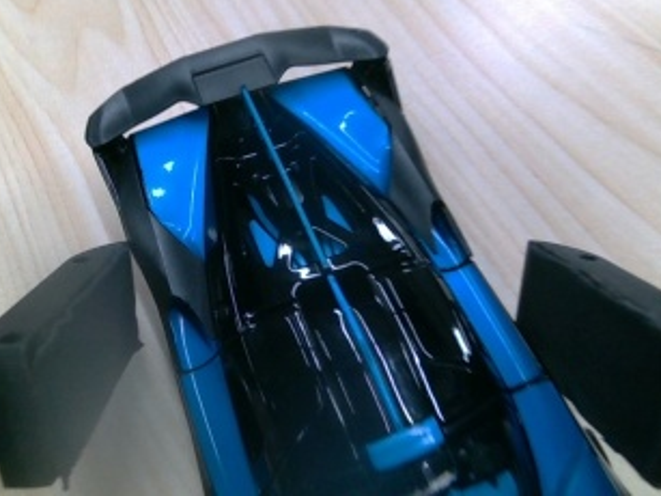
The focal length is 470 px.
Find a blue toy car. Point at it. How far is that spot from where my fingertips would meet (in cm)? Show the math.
Where the fingertips would meet: at (320, 264), depth ~ 11.2 cm
Blue toy car: at (369, 389), depth ~ 8.0 cm
Forward = object depth - fingertip depth = 8.0 - 11.2 = -3.2 cm
Right of the fingertips ~ 0.6 cm
Down from the fingertips ~ 2.0 cm
Total distance = sqrt(forward**2 + right**2 + down**2) = sqrt((-3.2)**2 + 0.6**2 + 2.0**2) = 3.8 cm
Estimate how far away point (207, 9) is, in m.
0.160
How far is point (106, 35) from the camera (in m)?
0.156
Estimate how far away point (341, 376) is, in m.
0.081
